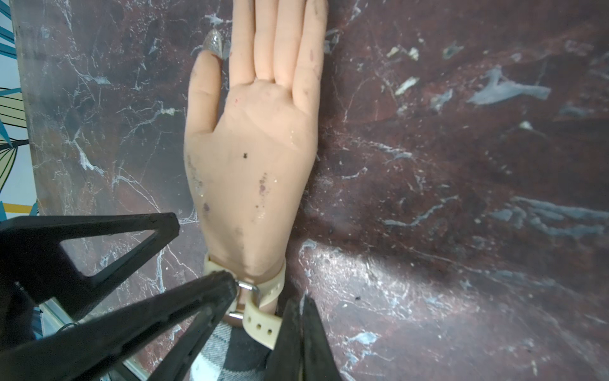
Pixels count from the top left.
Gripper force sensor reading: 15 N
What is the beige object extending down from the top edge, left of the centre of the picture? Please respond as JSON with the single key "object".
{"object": "mannequin hand"}
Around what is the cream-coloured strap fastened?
The cream-coloured strap is fastened around the wrist of the artificial hand.
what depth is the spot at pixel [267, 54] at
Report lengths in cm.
11.9 cm.
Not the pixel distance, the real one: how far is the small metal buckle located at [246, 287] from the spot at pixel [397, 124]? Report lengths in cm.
11.3 cm.
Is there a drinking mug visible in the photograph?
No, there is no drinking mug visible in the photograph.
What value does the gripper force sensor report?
15 N
